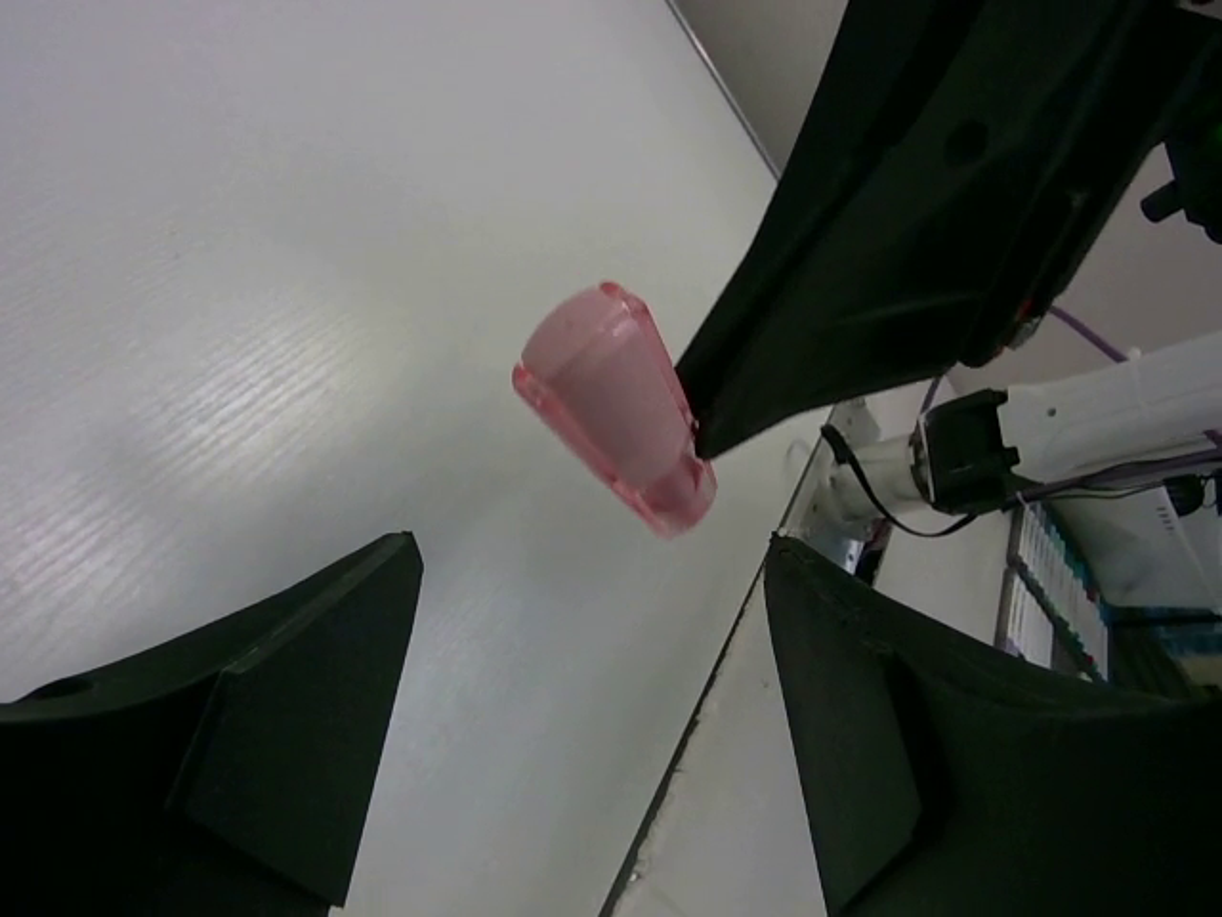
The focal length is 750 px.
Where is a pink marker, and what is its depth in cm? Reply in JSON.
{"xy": [596, 373], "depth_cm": 12.4}
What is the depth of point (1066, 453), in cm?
50.5
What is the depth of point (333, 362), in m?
0.38
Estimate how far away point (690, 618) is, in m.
0.51
